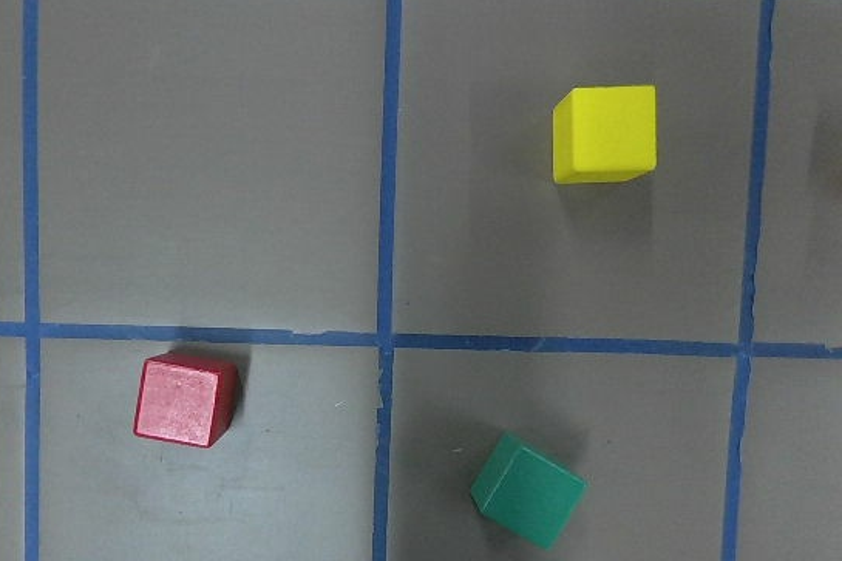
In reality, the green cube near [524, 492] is 0.062 m wide.
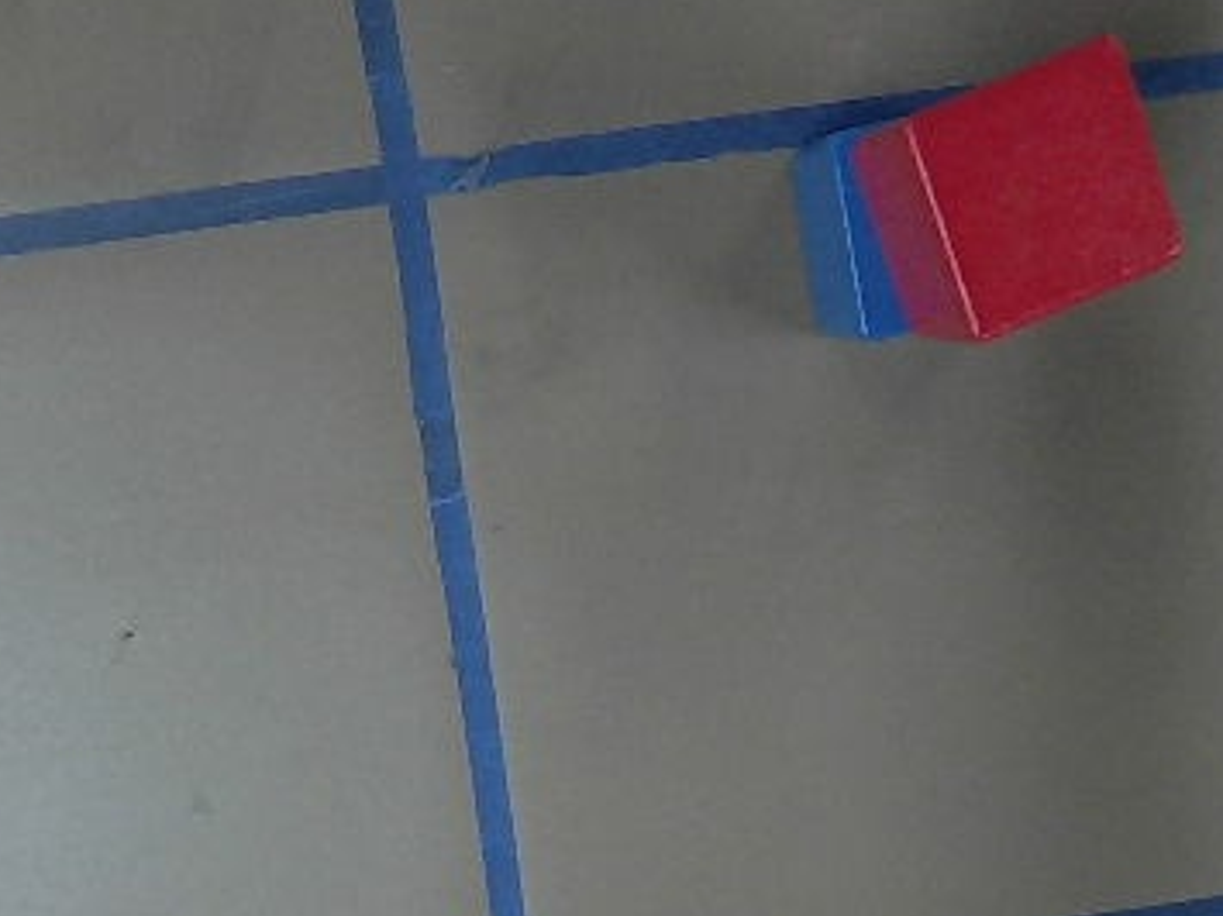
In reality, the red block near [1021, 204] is 0.059 m wide.
